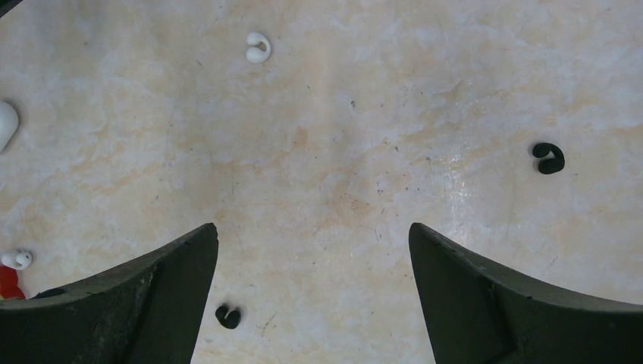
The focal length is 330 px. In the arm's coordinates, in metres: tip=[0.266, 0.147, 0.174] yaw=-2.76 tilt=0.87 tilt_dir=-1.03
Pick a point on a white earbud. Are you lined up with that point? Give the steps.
White earbud: at (258, 56)
Spot straight below the gripper: (347, 203)
Gap right in the image ≈ -0.081 m
Gap up in the image ≈ 0.135 m
Image right, in the arm's axes = (cos(yaw), sin(yaw)) = (cos(-2.76), sin(-2.76)) = (-0.928, -0.372)
Image up, in the arm's axes = (-sin(yaw), cos(yaw)) = (0.372, -0.928)
Move = gap right × image right + gap up × image up = -0.081 × (-0.928, -0.372) + 0.135 × (0.372, -0.928) = (0.125, -0.095) m
Target = tip + move = (0.266, 0.147) + (0.125, -0.095) = (0.391, 0.052) m
Length of the move = √(0.125² + (-0.095)²) = 0.157 m
Lined up (within 0.02 m)? 0.157 ≥ 0.02, so no
